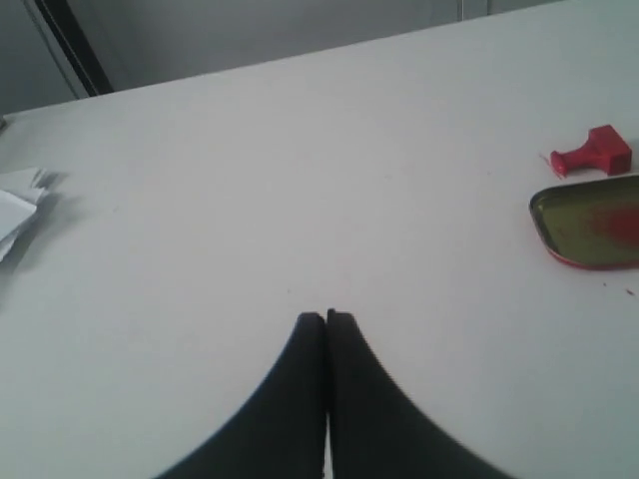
Need to know the nearer one: the surface at 337,111 or the surface at 418,36.
=> surface at 337,111
From where this photo was taken, how far away is the surface at 88,314? Measure in mm. Roughly is fine.
=> 397
between the surface at 113,139 and the surface at 247,197 which is further from camera
=> surface at 113,139
Who is nearer to the camera, the surface at 513,131 or the surface at 80,142?
=> surface at 513,131
What's the as-the-crow-flies distance from the surface at 247,197 to the surface at 113,139? Measure in mm. Roughly is fine.
=> 267
Distance from the surface at 513,131 to the surface at 418,36? Measure in mm. Roughly is fine.
=> 287
How much distance lies between the surface at 337,111 and the surface at 88,314, point to point? Measure in mm. Roughly is fine.
=> 344
